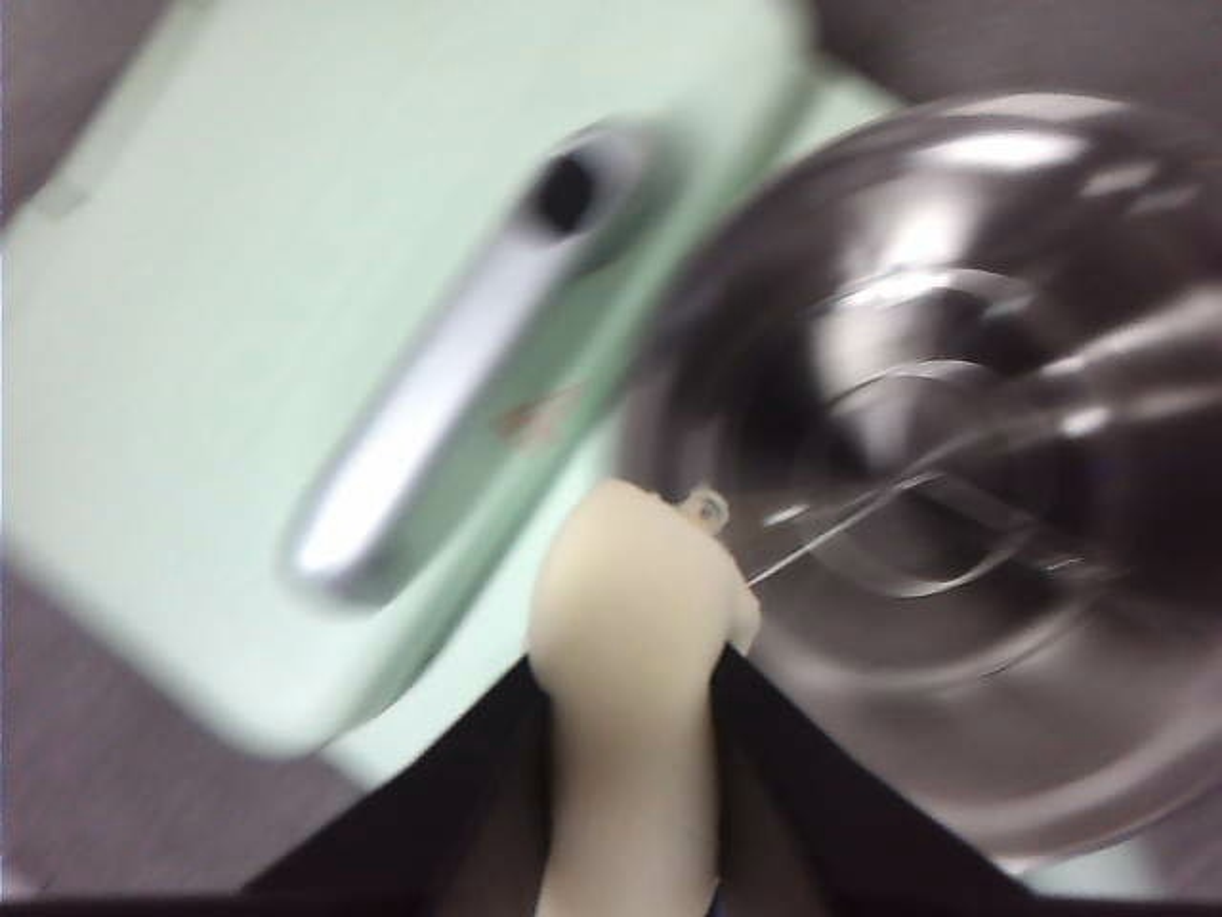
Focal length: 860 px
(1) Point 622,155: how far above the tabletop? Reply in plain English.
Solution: Measured up from the tabletop, point 622,155 is at 4.7 in.
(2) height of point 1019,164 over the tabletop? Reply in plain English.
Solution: Point 1019,164 is 5.2 in above the tabletop.
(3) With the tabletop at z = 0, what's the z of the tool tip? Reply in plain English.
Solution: The fingertips are 7.8 in off the tabletop.
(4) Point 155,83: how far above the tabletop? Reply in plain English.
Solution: Measured up from the tabletop, point 155,83 is at 3.2 in.
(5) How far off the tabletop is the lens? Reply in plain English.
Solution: The lens's height over the tabletop is 12.7 in.
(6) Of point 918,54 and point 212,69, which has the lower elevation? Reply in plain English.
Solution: The one that's lower is point 918,54.
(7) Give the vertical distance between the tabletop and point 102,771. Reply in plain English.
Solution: Point 102,771 is 0.0 in above the tabletop.
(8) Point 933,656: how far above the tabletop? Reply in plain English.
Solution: Measured up from the tabletop, point 933,656 is at 3.6 in.
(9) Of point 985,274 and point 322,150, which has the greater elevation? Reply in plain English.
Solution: The one that's higher is point 985,274.
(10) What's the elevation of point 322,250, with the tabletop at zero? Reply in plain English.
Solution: Measured up from the tabletop, point 322,250 is at 3.5 in.
